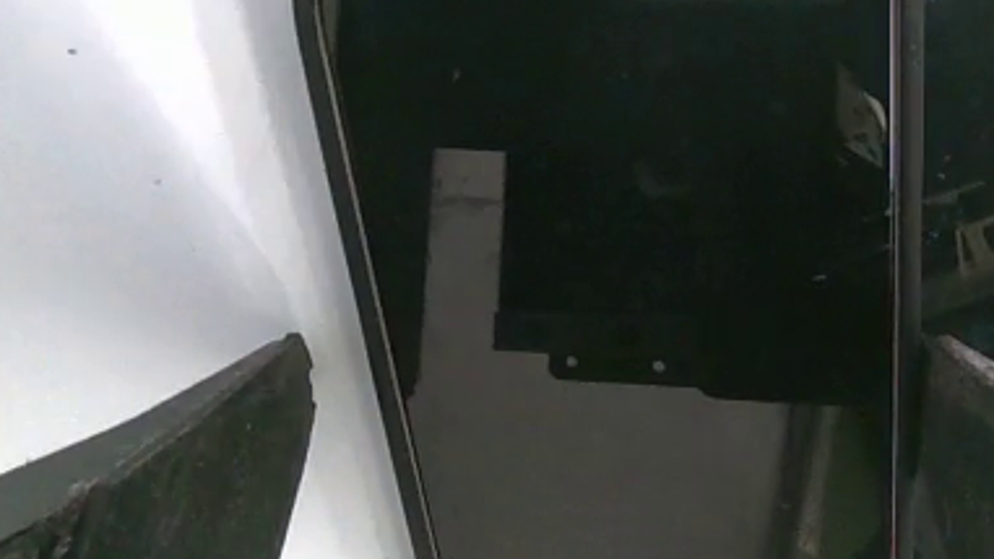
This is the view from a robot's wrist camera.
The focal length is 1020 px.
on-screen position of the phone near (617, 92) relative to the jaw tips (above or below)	above
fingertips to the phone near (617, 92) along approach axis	0.7 in
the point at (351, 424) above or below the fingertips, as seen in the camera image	below
